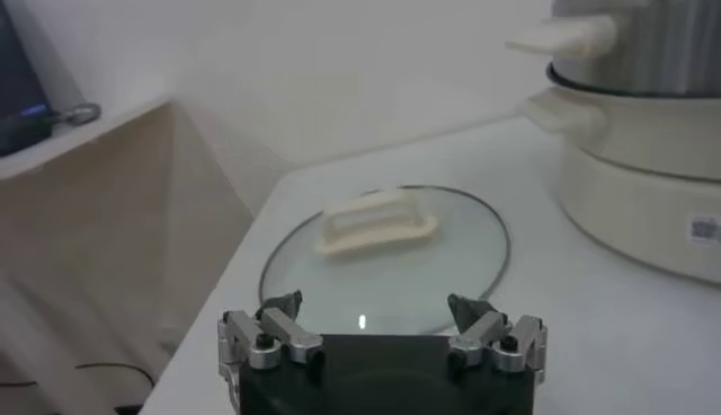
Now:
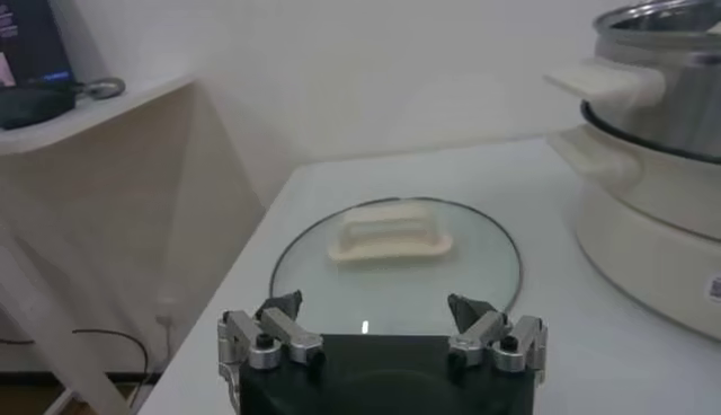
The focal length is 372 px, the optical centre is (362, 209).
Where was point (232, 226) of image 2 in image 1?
[225, 241]
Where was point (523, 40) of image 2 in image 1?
[489, 22]
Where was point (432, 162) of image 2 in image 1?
[414, 153]
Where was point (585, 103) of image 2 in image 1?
[550, 66]
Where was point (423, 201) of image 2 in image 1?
[407, 190]
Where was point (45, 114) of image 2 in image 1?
[20, 143]
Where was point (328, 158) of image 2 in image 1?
[312, 162]
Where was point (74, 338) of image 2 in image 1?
[78, 375]
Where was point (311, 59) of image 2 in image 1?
[284, 64]
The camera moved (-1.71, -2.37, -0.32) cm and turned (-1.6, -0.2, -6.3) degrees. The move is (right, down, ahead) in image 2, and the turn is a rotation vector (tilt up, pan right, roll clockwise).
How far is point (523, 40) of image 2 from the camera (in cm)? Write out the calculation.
Match in image 1: (489, 22)
Lens distortion: small
Corrected for the turn = (489, 22) rotated by (1.6, 0.2, 6.3) degrees = (513, 24)
Parallax in y = 24 - 40 = -16 px
Pixels from centre = 24 - 209 = -185 px
Depth = (focal length · move down - pixels from centre · move ahead) / parallax = (372 · (-2.37) - (-185) · (-0.32)) / (-16) = (-881.64 - 59.2) / (-16) = -940.84 / (-16) = 58.8 cm
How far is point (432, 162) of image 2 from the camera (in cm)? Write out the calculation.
Match in image 1: (414, 153)
Lens distortion: small
Corrected for the turn = (414, 153) rotated by (1.6, 0.2, 6.3) degrees = (422, 148)
Parallax in y = 148 - 162 = -14 px
Pixels from centre = 148 - 209 = -61 px
Depth = (focal length · move down - pixels from centre · move ahead) / parallax = (372 · (-2.37) - (-61) · (-0.32)) / (-14) = (-881.64 - 19.52) / (-14) = -901.16 / (-14) = 64.4 cm
